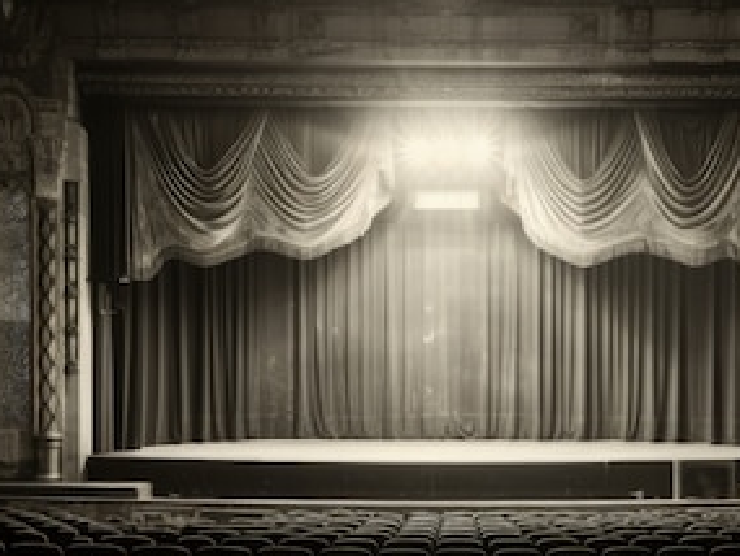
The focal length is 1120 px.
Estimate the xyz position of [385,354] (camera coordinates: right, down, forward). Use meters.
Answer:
(0.23, 1.11, 16.23)

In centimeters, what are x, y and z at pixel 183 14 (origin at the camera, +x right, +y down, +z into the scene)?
(-212, -300, 1294)

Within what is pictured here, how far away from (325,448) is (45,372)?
3726 millimetres

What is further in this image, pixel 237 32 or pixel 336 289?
pixel 336 289

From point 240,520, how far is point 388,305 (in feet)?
23.6

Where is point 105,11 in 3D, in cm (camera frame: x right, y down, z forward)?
(-299, -302, 1295)

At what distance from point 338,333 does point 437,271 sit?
169 cm

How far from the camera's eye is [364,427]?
1601cm

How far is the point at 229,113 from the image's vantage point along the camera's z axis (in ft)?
47.0

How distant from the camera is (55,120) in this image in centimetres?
1263

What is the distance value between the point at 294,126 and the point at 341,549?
29.6ft

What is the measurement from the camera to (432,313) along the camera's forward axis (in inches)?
640

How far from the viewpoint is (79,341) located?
1294 cm

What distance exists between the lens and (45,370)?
12.7 m

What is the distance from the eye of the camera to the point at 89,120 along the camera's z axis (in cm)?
1393

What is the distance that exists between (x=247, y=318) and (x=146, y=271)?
2.59 m

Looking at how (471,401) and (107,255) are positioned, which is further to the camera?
(471,401)

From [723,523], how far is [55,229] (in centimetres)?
789

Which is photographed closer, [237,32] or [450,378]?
[237,32]

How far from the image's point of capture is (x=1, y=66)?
41.6ft

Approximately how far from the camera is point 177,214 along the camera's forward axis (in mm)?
13957
